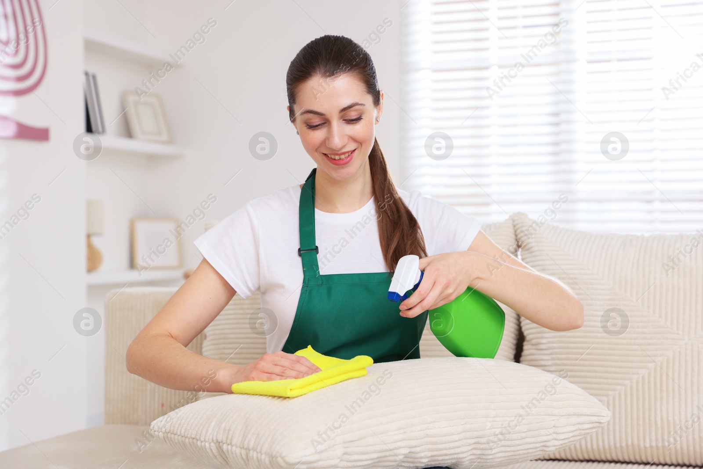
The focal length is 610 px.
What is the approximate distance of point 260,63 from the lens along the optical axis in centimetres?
329

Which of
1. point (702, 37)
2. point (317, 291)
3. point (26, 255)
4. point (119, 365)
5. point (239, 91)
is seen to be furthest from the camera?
point (239, 91)

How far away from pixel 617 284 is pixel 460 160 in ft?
6.09

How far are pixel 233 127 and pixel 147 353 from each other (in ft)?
8.05

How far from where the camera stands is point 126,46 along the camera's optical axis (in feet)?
10.2

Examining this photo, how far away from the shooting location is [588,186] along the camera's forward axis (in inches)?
115

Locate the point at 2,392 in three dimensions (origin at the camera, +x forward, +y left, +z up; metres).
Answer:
(2.25, 1.29, -0.59)

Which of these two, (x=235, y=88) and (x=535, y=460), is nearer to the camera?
(x=535, y=460)

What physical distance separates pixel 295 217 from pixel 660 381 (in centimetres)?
81

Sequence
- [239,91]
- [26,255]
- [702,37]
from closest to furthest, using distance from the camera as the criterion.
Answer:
[26,255] → [702,37] → [239,91]

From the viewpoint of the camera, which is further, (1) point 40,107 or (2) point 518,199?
(2) point 518,199

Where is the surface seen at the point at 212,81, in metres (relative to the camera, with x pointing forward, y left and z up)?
(3.40, 0.78, 0.85)

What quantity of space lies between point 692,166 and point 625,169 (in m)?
0.29

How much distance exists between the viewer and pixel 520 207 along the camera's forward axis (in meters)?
3.02

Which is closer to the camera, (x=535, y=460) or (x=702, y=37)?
(x=535, y=460)

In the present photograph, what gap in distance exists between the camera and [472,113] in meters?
3.08

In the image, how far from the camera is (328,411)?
78 cm

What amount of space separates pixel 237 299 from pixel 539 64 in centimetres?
221

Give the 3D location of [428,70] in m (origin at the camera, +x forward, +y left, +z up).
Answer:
(3.15, -0.40, 0.85)

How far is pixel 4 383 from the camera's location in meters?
2.25

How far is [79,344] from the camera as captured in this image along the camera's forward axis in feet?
8.30

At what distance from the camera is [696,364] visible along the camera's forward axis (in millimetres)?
1218

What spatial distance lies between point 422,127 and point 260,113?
0.87 meters
